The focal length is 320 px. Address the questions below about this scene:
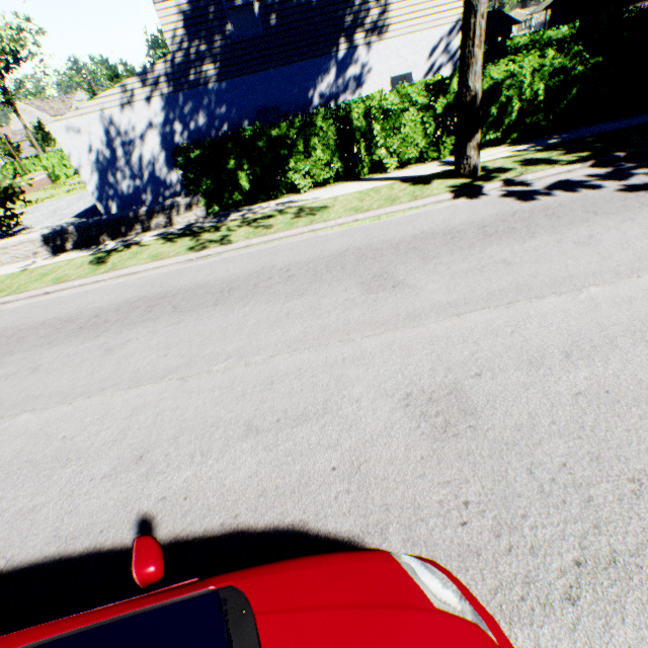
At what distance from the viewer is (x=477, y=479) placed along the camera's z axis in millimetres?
2750

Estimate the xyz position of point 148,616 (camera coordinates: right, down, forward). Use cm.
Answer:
(-77, 128, 142)

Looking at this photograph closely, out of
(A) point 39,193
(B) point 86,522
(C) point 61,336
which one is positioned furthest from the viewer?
(A) point 39,193

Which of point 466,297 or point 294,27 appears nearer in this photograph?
point 466,297

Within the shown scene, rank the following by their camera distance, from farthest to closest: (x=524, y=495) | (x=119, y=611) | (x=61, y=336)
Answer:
(x=61, y=336), (x=524, y=495), (x=119, y=611)

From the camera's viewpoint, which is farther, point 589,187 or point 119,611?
point 589,187

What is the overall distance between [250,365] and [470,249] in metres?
4.31

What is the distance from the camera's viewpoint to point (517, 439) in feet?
9.66

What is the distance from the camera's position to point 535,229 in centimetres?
593

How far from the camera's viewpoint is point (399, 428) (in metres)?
3.27

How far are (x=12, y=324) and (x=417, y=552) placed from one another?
907 cm

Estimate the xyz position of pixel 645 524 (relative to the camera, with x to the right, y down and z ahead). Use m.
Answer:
(2.28, 1.43, 2.30)

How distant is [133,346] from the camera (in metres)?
5.44

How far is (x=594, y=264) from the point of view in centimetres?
475

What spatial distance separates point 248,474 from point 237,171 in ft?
30.3

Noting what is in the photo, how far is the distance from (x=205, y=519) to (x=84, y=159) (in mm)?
14520

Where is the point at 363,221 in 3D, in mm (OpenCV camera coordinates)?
(978, -2513, 7922)

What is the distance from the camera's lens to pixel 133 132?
11828 millimetres

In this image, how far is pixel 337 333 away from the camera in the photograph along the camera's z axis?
183 inches

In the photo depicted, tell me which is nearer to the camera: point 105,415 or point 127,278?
point 105,415

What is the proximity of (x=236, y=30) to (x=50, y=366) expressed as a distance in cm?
2097

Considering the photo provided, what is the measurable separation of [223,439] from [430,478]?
2180 mm

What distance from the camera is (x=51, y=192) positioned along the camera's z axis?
2542cm
